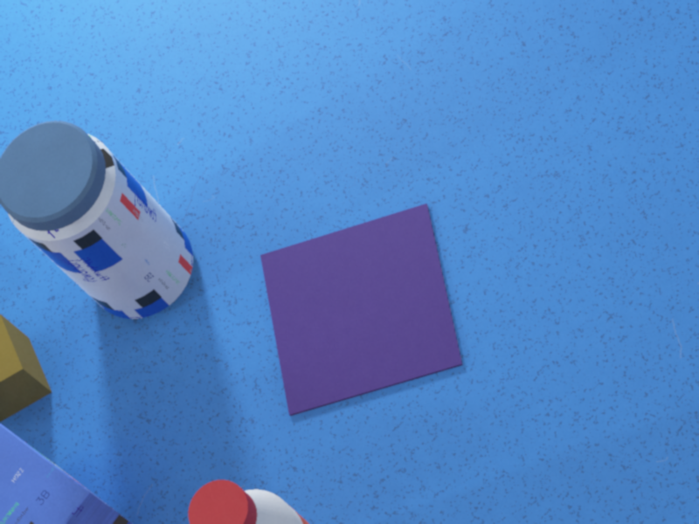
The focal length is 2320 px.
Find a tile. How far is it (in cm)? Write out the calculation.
Location: (360, 310)
Opposite edges: (274, 334), (444, 284)
Apparent size = √((444 - 274)² + (334 - 284)²) = 177 px
Actual size ≈ 9.9 cm
Distance from the camera = focal length · actual size / apparent size = 2320 · 9.9 / 177 = 129.8 cm
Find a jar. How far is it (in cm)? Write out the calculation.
Location: (93, 219)
Opposite edges: (53, 260), (135, 178)
Apparent size = √((135 - 53)² + (260 - 178)²) = 116 px
Actual size ≈ 6.2 cm
Distance from the camera = focal length · actual size / apparent size = 2320 · 6.2 / 116 = 124.0 cm
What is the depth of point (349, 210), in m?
1.303
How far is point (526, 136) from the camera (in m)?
1.287
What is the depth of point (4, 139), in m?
1.394
